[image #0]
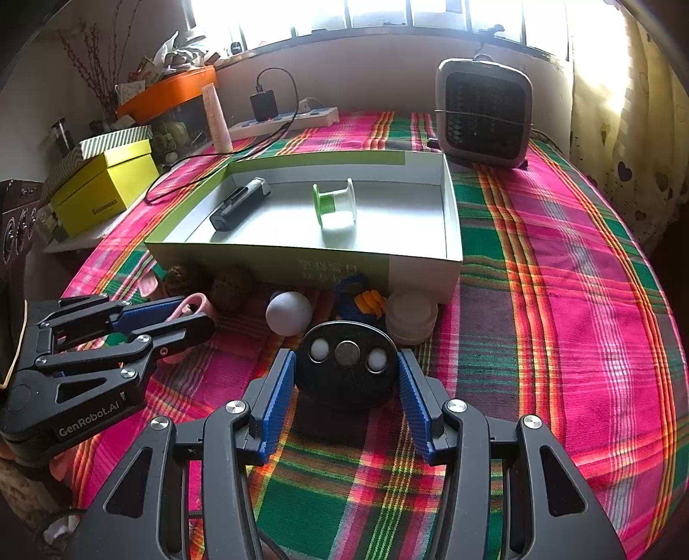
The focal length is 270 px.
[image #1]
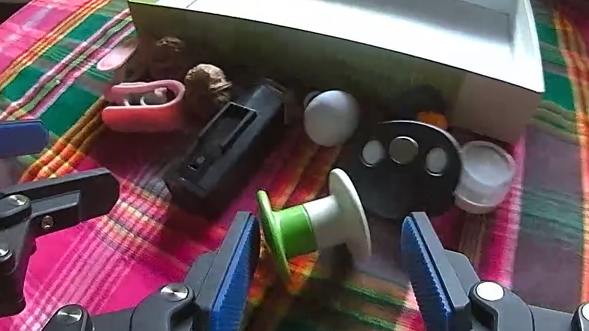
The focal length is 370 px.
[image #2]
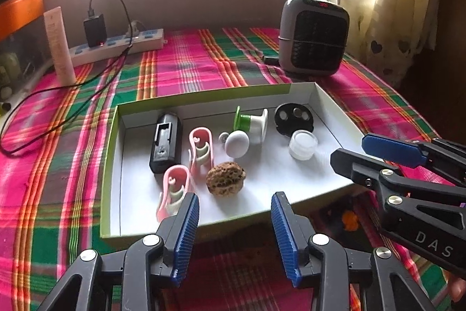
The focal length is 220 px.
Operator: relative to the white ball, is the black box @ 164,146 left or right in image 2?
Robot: Left
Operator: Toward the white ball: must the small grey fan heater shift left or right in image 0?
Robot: Left
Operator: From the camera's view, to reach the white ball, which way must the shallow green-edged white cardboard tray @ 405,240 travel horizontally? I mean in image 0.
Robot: Left
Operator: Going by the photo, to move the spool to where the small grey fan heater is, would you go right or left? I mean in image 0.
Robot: Right
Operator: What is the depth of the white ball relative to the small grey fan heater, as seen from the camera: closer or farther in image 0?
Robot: Closer
